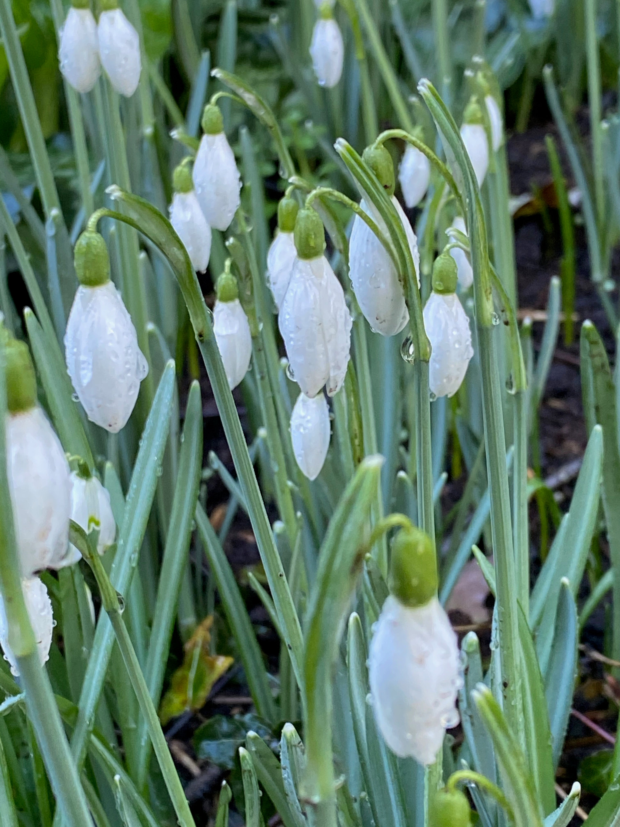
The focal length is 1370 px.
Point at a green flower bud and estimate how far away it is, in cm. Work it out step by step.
Pixel: (412, 567)
Opposite edges: (412, 525), (414, 607)
Apparent size = sqrt((414 - 412)**2 + (607 - 525)**2) = 82 px
True size ~ 1.1 cm
Depth = focal length * true size / apparent size = 1370 * 1.1 / 82 = 18.4 cm
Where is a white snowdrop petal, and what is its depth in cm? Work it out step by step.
Pixel: (37, 489)
Opposite edges: (31, 408), (45, 567)
Apparent size = sqrt((45 - 31)**2 + (567 - 408)**2) = 160 px
True size ~ 2.2 cm
Depth = focal length * true size / apparent size = 1370 * 2.2 / 160 = 18.8 cm
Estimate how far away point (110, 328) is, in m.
0.23
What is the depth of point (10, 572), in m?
0.18
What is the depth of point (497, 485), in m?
0.23
